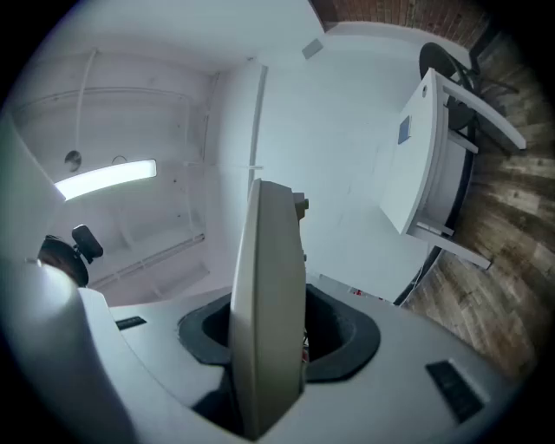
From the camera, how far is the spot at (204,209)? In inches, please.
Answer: Approx. 93.9 inches
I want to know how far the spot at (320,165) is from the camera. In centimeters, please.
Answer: Approx. 114.7 centimeters
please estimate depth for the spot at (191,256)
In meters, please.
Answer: Approx. 2.651 meters
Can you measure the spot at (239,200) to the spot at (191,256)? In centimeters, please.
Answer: Approx. 203.8 centimeters
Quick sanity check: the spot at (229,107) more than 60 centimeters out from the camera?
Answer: Yes
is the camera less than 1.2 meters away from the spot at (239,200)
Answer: No
